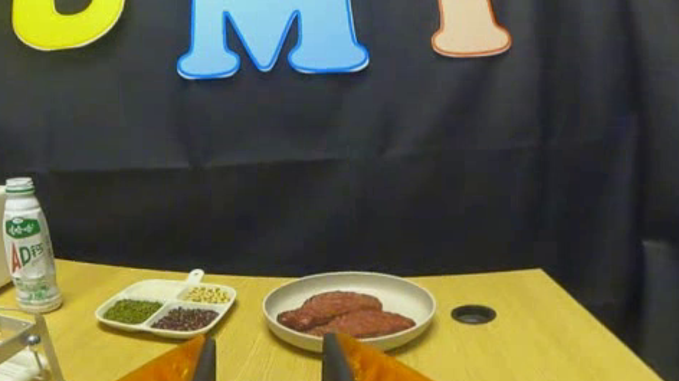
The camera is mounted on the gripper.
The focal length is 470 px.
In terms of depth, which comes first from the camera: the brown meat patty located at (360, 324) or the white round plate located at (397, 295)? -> the brown meat patty
